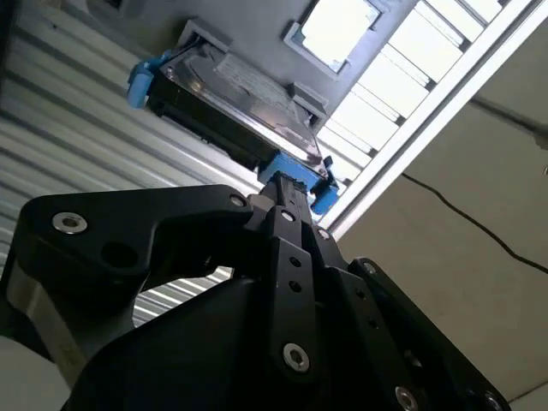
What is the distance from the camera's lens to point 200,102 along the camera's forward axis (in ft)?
0.53

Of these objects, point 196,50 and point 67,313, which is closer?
point 67,313

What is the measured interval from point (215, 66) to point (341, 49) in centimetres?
12.0

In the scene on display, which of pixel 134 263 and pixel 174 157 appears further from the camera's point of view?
pixel 174 157

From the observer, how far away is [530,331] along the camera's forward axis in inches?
52.26

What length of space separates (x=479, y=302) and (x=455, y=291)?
0.13 metres

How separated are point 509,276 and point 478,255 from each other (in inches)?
7.01

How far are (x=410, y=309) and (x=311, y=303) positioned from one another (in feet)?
0.12

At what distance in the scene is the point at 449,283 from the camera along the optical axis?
3.833 ft

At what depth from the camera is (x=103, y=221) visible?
0.239ft

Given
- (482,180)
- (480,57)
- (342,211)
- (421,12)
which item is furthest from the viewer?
(482,180)

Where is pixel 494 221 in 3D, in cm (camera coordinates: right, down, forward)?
(65.0, 3.8, 99.0)

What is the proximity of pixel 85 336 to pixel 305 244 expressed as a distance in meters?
0.07

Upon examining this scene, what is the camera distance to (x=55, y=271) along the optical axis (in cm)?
6.3

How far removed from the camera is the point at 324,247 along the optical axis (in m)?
0.11

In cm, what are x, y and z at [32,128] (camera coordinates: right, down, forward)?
(-23.1, -7.6, 32.0)

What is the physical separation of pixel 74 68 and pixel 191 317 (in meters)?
0.31

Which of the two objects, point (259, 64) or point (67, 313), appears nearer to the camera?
point (67, 313)

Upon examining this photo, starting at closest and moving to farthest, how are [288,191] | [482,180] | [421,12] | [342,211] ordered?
[288,191] → [421,12] → [342,211] → [482,180]

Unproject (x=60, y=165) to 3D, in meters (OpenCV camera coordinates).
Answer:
(-0.219, -0.044, 0.342)

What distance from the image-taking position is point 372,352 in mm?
70

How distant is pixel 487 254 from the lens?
43.46 inches

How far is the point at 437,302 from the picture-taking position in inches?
48.21
